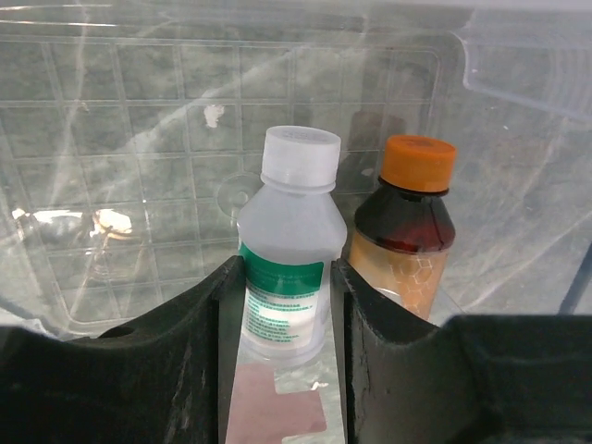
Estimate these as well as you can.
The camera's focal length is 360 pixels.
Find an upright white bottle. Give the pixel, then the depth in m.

(289, 241), 0.13 metres

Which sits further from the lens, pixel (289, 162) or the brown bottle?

The brown bottle is farther.

